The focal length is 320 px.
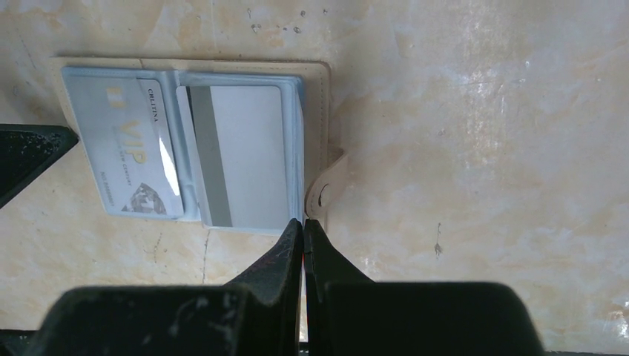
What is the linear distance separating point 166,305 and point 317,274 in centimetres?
5.5

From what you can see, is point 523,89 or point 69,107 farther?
point 69,107

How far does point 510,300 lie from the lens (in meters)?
0.03

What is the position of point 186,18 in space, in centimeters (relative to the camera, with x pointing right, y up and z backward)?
(-6.4, 8.1, -15.9)

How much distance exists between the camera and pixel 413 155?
0.17m

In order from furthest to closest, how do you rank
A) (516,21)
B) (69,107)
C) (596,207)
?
(69,107)
(596,207)
(516,21)

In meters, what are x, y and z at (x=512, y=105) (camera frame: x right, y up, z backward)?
(0.091, 0.034, -0.146)

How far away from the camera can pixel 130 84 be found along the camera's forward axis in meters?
0.17

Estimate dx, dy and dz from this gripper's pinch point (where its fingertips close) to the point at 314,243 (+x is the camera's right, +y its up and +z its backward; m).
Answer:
(0.004, -0.001, 0.040)

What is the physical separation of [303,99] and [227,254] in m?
0.13

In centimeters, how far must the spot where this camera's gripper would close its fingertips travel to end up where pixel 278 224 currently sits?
4.7

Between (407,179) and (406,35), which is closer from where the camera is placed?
(406,35)

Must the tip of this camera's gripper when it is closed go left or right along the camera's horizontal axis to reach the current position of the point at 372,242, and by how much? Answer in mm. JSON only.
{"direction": "right", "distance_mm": 39}

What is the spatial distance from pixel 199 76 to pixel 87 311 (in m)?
0.15

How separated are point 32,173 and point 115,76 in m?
0.07

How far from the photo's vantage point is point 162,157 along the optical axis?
18.7cm

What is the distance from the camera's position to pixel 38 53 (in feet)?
0.60

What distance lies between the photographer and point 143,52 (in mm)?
171

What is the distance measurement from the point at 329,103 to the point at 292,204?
2.37 inches

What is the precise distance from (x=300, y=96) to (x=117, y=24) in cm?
10.5

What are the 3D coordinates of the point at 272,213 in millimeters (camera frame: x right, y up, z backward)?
(-25, -20, -189)

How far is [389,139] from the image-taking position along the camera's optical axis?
16.5 centimetres

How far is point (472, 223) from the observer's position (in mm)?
177

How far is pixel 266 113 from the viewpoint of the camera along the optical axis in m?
0.16

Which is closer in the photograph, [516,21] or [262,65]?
[516,21]

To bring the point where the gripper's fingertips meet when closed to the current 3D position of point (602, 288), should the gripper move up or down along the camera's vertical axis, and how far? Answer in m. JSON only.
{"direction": "down", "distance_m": 0.041}

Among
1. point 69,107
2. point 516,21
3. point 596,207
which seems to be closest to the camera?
point 516,21
